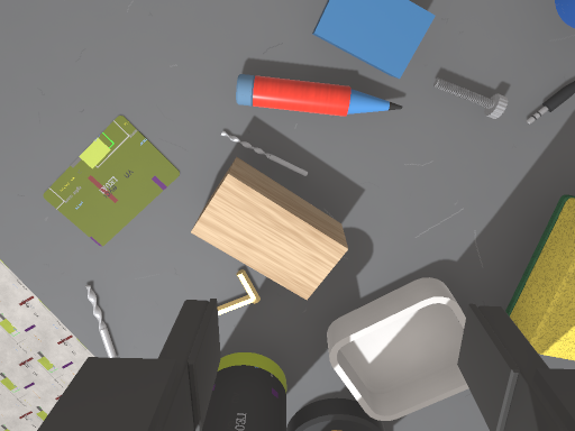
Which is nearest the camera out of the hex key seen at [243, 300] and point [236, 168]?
It's point [236, 168].
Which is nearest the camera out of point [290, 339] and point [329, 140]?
It's point [329, 140].
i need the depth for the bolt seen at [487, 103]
I'd say 0.260 m.
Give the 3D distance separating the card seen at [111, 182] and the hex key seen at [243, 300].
~0.127 m
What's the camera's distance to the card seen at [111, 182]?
0.291 m or so.
